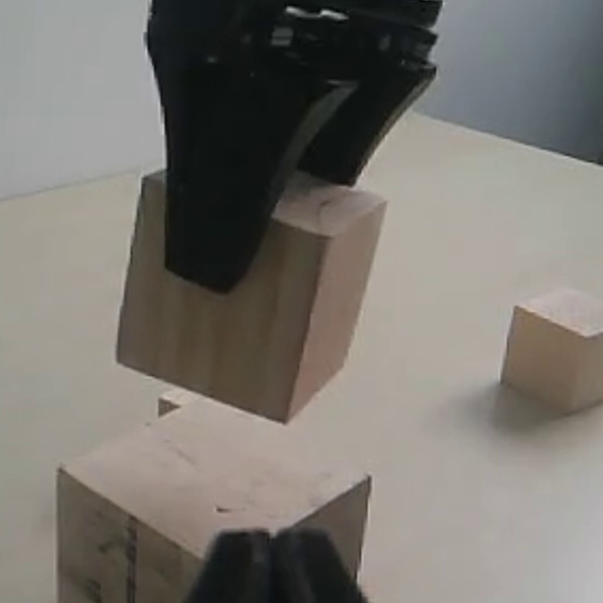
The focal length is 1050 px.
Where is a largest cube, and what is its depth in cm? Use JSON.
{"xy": [199, 501], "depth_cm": 35.6}
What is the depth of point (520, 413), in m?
0.58
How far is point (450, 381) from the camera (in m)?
0.61
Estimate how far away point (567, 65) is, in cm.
136.7
